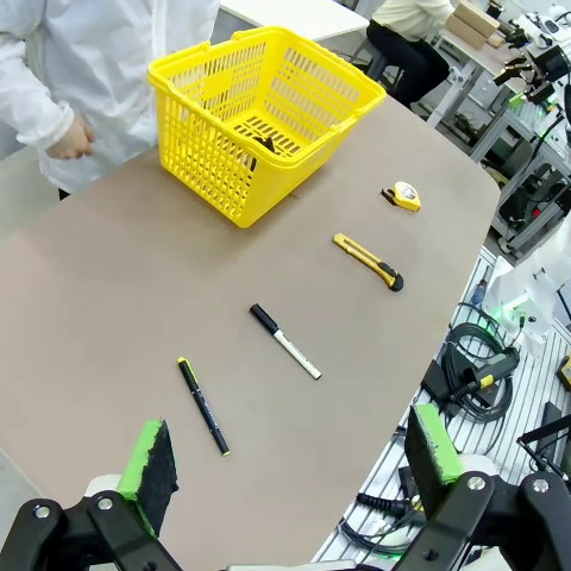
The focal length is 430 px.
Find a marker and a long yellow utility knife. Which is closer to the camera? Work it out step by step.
Marker: pixel (256, 309), depth ≈ 60.3 cm
Long yellow utility knife: pixel (394, 280), depth ≈ 71.2 cm
Depths: 60.3 < 71.2
Closer to the camera: marker
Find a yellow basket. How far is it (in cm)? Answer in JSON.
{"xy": [256, 107], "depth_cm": 82.8}
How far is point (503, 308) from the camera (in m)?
0.949
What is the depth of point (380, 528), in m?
0.645
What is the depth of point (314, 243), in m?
0.710
